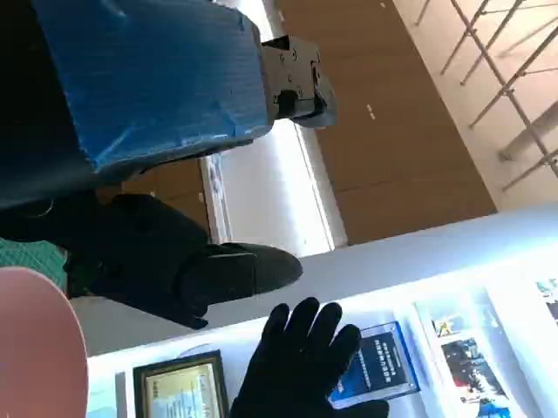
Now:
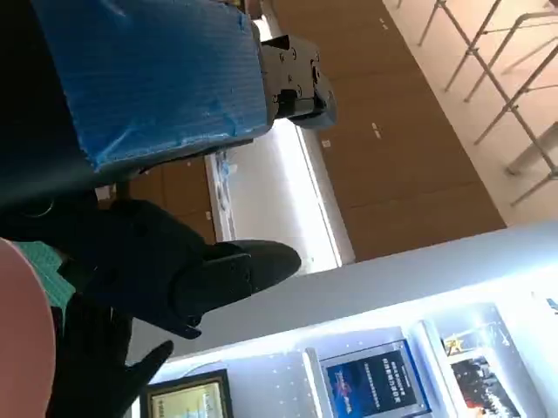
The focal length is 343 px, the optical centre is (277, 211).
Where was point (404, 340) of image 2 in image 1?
[396, 322]
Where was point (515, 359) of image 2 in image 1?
[502, 340]
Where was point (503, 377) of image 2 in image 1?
[490, 357]
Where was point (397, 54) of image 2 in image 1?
[394, 34]
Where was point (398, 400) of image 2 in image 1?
[388, 379]
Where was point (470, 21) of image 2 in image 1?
[469, 1]
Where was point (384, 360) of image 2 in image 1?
[376, 341]
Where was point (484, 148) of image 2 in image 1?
[478, 132]
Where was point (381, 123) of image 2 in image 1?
[376, 104]
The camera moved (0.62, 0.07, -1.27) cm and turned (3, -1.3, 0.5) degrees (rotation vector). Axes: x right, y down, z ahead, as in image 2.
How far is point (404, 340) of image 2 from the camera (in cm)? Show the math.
Match in image 1: (396, 322)
Lens distortion: small
Corrected for the turn = (396, 322) rotated by (-3, 1.3, -0.5) degrees = (408, 342)
Parallax in x = 408 - 404 = 4 px, too small to triangulate
Estimated depth ≈ 106.7 cm
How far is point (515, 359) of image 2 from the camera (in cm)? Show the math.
Match in image 1: (502, 340)
Lens distortion: small
Corrected for the turn = (502, 340) rotated by (-3, 1.3, -0.5) degrees = (520, 361)
Parallax in x = 520 - 515 = 5 px, too small to triangulate
Estimated depth ≈ 105.1 cm
